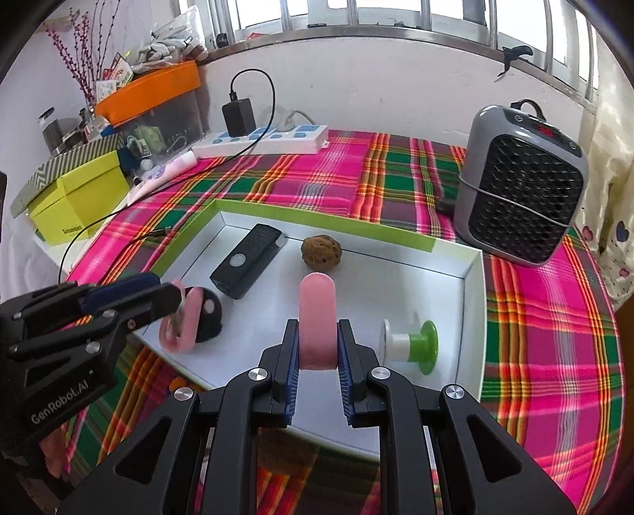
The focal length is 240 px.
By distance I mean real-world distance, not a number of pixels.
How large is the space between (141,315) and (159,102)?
47.8cm

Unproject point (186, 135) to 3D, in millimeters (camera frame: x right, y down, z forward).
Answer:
(-308, -310, 462)

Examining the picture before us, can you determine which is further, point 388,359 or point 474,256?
point 474,256

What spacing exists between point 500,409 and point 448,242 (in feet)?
0.41

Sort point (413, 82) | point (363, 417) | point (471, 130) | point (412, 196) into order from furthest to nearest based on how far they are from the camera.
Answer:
point (413, 82), point (412, 196), point (471, 130), point (363, 417)

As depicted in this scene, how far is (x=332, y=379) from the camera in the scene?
0.453 ft

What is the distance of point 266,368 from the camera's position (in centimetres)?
8.3

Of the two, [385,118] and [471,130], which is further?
[385,118]

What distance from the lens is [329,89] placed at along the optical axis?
401 millimetres

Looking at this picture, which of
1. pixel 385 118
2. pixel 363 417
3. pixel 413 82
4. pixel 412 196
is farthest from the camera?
pixel 385 118

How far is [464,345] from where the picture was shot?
13.3 cm

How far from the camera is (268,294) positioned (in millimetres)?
183

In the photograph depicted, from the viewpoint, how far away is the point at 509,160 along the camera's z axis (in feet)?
0.40

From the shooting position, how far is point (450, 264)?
0.547ft

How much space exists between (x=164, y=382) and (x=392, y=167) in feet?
1.14

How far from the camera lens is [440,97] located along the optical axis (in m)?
0.34

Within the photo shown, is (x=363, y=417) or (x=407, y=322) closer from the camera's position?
(x=363, y=417)

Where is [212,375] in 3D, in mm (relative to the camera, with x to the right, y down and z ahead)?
(-70, 75, 143)

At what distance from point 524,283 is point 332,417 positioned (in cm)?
19.8

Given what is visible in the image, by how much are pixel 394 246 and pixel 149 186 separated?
0.39 meters

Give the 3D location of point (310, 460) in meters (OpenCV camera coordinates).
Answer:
(-0.003, 0.111, 0.106)

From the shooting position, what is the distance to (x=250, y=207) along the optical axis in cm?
20.7

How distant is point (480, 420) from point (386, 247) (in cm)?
14.6
